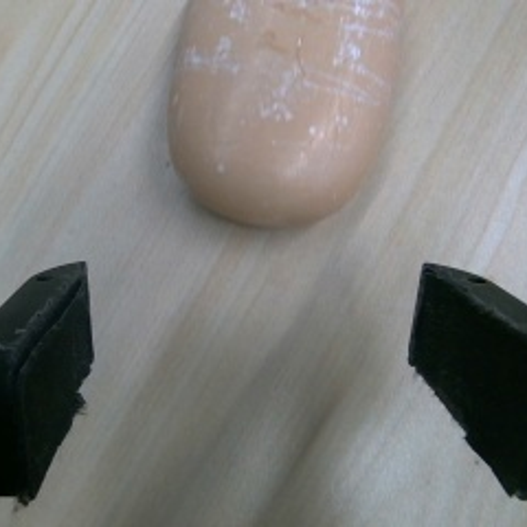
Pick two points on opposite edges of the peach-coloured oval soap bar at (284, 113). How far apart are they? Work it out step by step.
Physical span ≈ 5.5 cm
Opposite edges: (170, 113), (387, 113)
Apparent span = 387 − 170 = 217 px
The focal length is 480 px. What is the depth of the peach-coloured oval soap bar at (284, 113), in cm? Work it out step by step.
Depth = focal length × physical span ÷ apparent span = 480 × 5.5 ÷ 217 = 12.2 cm
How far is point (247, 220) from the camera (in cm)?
12.3
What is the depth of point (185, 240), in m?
0.138
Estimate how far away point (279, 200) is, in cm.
11.6
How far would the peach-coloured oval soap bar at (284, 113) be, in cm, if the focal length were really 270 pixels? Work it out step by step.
Depth = focal length × physical span ÷ apparent span = 270 × 5.5 ÷ 217 = 6.8 cm
